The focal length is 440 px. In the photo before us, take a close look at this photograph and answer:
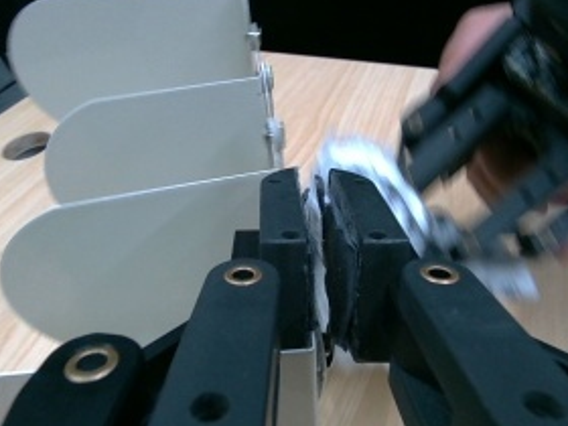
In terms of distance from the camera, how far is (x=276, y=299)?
0.070 metres

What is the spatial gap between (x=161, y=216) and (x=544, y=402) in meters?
0.110

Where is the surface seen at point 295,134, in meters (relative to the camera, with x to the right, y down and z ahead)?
(0.011, -0.074, 0.419)

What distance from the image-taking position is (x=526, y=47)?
0.145 metres

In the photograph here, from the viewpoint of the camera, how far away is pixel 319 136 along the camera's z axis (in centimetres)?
41.4

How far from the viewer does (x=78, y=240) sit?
0.136m

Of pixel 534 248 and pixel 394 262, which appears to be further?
pixel 534 248

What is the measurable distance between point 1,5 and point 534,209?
8.699ft

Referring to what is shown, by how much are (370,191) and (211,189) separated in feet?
0.170

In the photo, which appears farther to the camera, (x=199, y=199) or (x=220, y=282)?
(x=199, y=199)

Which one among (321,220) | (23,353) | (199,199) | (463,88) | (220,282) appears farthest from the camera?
(23,353)

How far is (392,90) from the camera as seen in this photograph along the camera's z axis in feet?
1.513

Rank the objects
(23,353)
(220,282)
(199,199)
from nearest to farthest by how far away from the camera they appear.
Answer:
(220,282)
(199,199)
(23,353)

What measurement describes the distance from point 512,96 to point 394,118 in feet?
0.911

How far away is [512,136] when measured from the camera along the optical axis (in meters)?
0.175

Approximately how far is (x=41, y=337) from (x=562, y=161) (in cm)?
29.7

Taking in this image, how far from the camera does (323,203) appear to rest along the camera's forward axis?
0.109 metres

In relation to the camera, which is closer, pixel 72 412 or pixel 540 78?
pixel 72 412

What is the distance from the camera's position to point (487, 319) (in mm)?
64

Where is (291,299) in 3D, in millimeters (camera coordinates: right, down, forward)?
(1, 16, 83)

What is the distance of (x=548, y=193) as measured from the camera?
13.9 cm

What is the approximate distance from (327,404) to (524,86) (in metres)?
0.179

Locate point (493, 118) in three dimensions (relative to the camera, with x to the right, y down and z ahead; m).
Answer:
(0.073, -0.033, 0.152)
